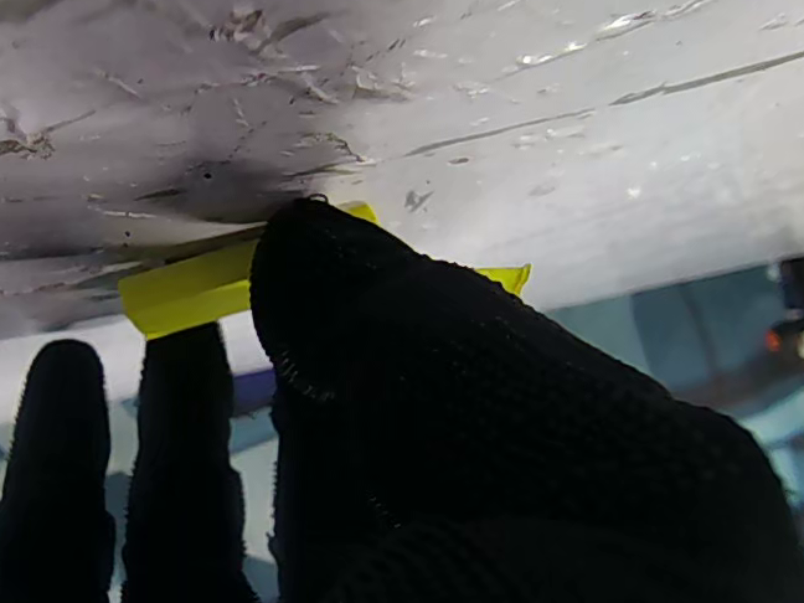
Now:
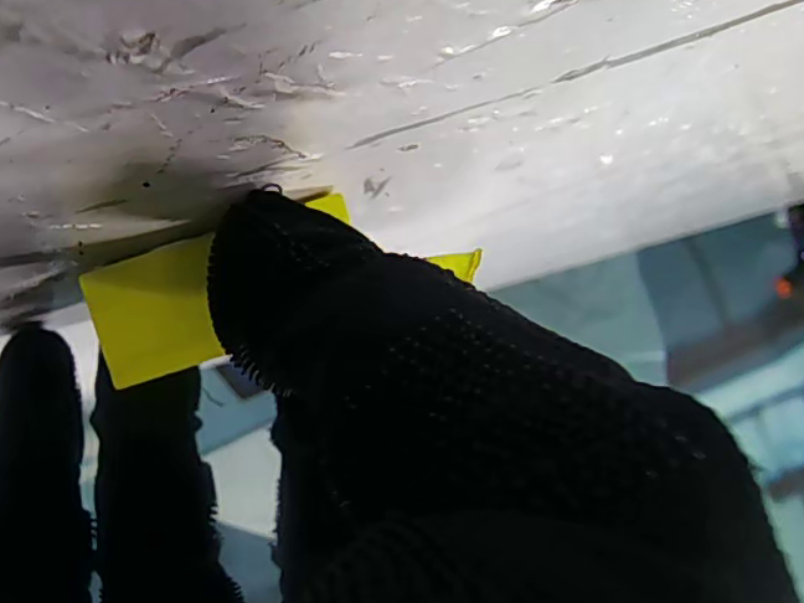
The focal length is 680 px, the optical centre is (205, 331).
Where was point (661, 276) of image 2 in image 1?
[654, 321]
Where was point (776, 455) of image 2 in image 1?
hidden
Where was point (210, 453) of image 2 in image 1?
hidden
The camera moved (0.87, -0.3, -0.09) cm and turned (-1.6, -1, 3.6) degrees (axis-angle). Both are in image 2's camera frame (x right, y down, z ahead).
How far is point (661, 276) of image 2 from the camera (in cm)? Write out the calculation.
Same point in image 1: (654, 321)
Lens distortion: small
With the camera's turn undone = (654, 321) rotated by (1.6, 1, -3.6) degrees = (670, 273)
Shift in x = 670 - 661 = 9 px, too small to triangulate
Depth by eye ≈ 80.9 cm
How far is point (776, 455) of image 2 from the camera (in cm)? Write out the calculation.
Same point in image 1: hidden, so can't triangulate
Depth by eye ≈ 82.5 cm
